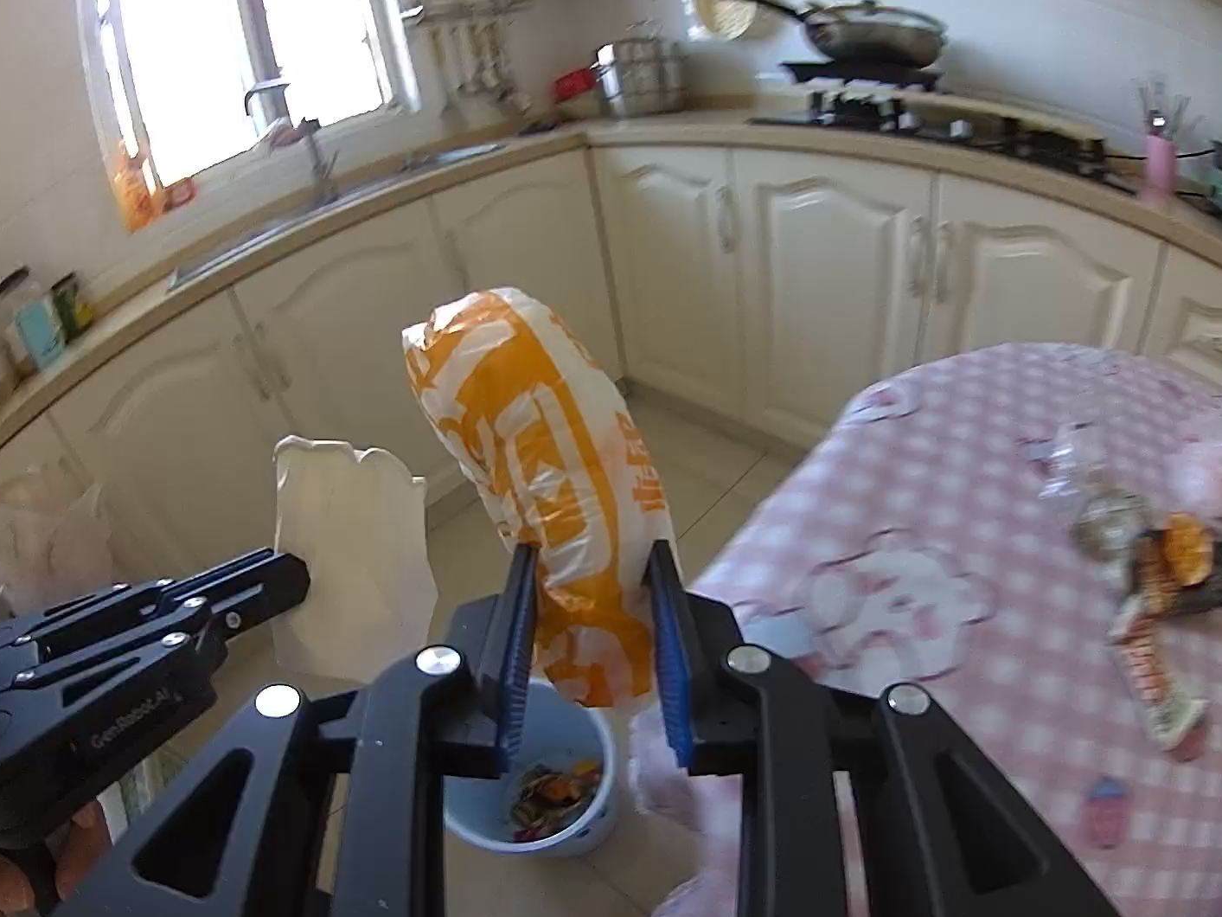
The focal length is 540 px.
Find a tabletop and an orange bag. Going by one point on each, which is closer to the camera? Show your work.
Tabletop: pixel (972, 540), depth ≈ 20.2 cm
Orange bag: pixel (548, 471), depth ≈ 11.5 cm
Comparison: 11.5 < 20.2
Answer: orange bag
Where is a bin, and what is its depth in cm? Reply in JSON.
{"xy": [531, 791], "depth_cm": 71.3}
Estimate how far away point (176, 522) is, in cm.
81.4
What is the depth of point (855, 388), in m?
0.991
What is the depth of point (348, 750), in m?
0.061
